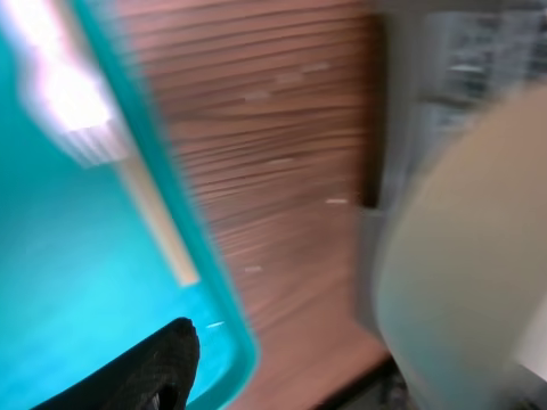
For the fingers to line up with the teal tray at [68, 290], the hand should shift 0.136 meters to the left.
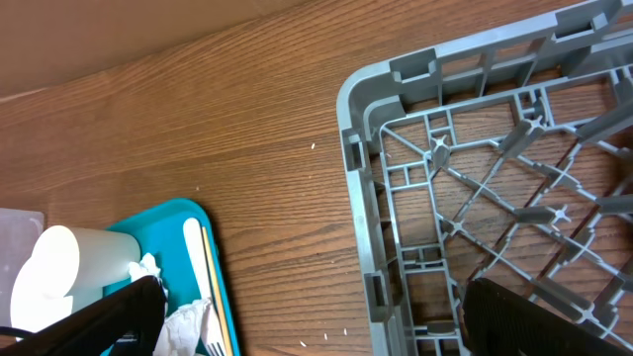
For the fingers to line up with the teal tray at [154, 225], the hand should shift 0.200 meters to the left.
